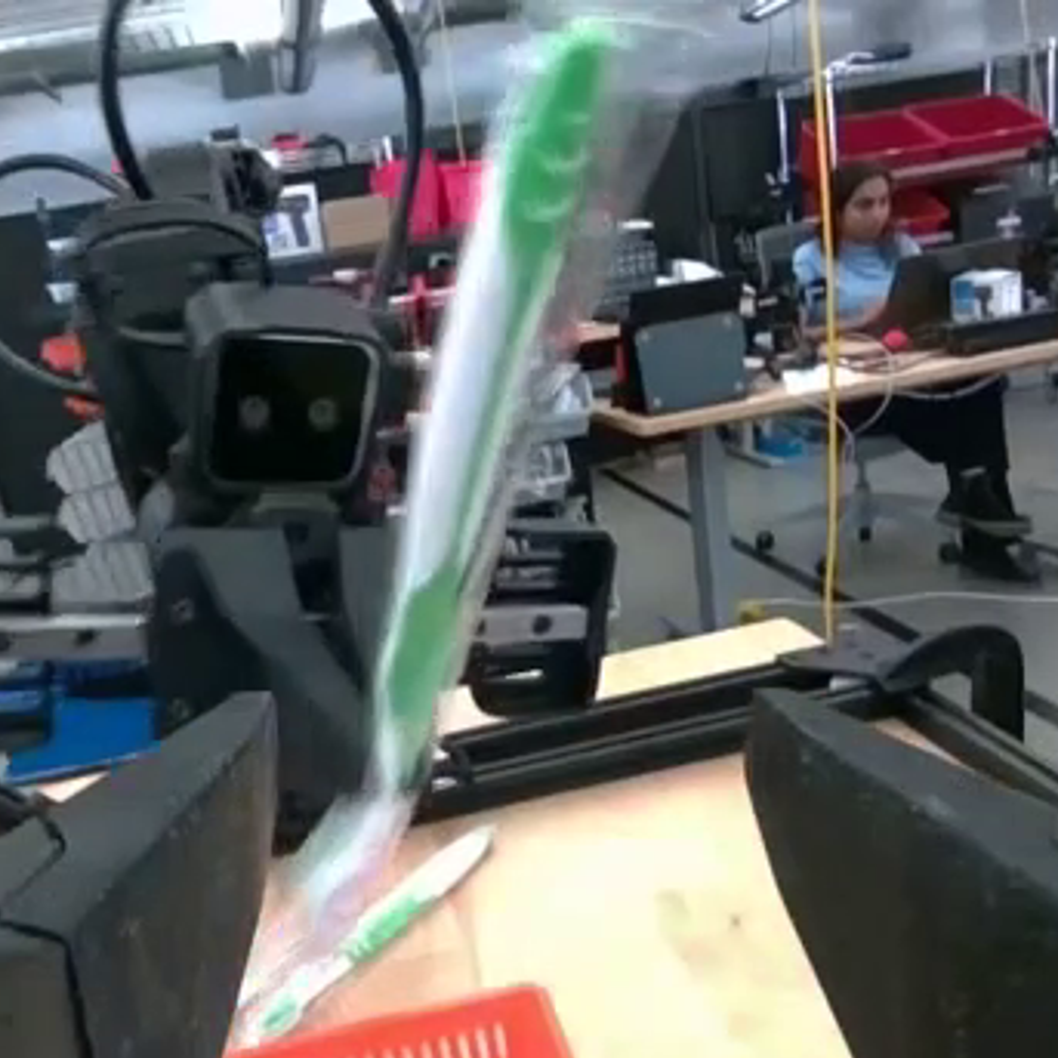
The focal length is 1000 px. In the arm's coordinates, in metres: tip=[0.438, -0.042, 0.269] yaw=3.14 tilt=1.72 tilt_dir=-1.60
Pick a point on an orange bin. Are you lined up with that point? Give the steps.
Orange bin: at (473, 1053)
Going straight down, the gripper lands: below the picture
Offset right in the picture ~ -0.025 m
Offset up in the picture ~ 0.216 m
Picture right, in the arm's axes = (cos(yaw), sin(yaw)) = (cos(3.14), sin(3.14)) = (-1.000, 0.002)
Picture up, in the arm's axes = (-sin(yaw), cos(yaw)) = (-0.002, -1.000)
Move = offset right * picture right + offset up * picture up = -0.025 * (-1.000, 0.002) + 0.216 * (-0.002, -1.000) = (0.025, -0.216) m
Target = tip + move = (0.438, -0.042) + (0.025, -0.216) = (0.463, -0.258) m
Length of the move = sqrt(0.025**2 + (-0.216)**2) = 0.217 m
Lined up (within 0.02 m)? 0.217 >= 0.02, so no
